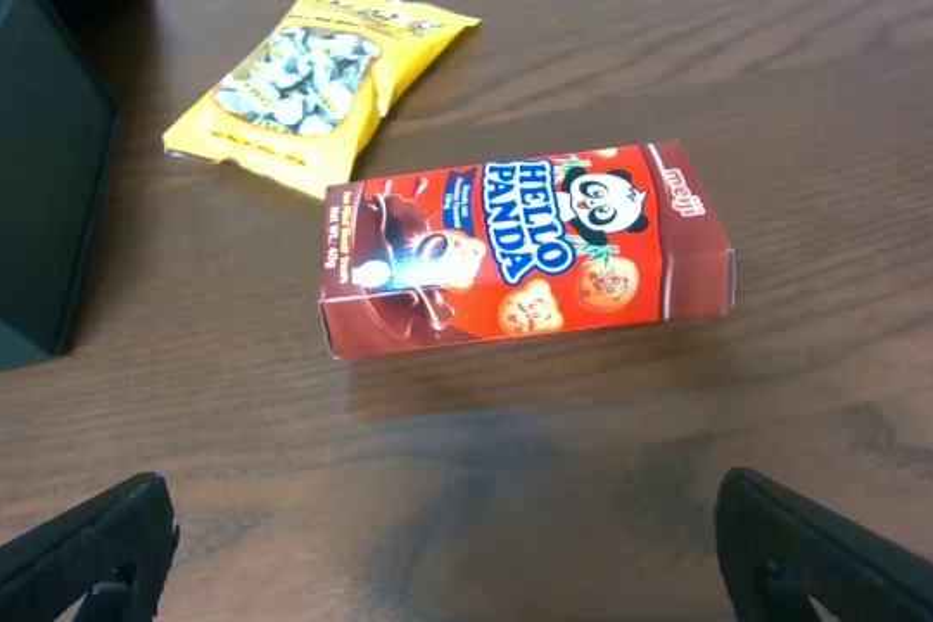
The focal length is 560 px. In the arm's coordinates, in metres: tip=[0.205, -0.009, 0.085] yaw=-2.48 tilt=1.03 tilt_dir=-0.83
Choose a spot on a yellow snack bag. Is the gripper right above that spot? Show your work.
Yellow snack bag: at (320, 78)
Spot straight below the gripper: (475, 593)
Error right in the picture ≈ -0.071 m
Error up in the picture ≈ 0.238 m
Picture right, in the arm's axes = (cos(yaw), sin(yaw)) = (cos(-2.48), sin(-2.48)) = (-0.789, -0.614)
Picture up, in the arm's axes = (-sin(yaw), cos(yaw)) = (0.614, -0.789)
Move = error right * picture right + error up * picture up = -0.071 * (-0.789, -0.614) + 0.238 * (0.614, -0.789) = (0.202, -0.144) m
Goal = tip + move = (0.205, -0.009) + (0.202, -0.144) = (0.407, -0.153) m
Length of the move = sqrt(0.202^2 + (-0.144)^2) = 0.248 m
Lined up (within 0.02 m)? 0.248 >= 0.02, so no
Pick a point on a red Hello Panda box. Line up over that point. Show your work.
Red Hello Panda box: at (527, 247)
Spot straight below the gripper: (475, 593)
Error right in the picture ≈ 0.024 m
Error up in the picture ≈ 0.101 m
Picture right, in the arm's axes = (cos(yaw), sin(yaw)) = (cos(-2.48), sin(-2.48)) = (-0.789, -0.614)
Picture up, in the arm's axes = (-sin(yaw), cos(yaw)) = (0.614, -0.789)
Move = error right * picture right + error up * picture up = 0.024 * (-0.789, -0.614) + 0.101 * (0.614, -0.789) = (0.043, -0.094) m
Goal = tip + move = (0.205, -0.009) + (0.043, -0.094) = (0.248, -0.103) m
Length of the move = sqrt(0.043^2 + (-0.094)^2) = 0.103 m
Lined up before moving (within 0.02 m)? 0.103 >= 0.02, so no
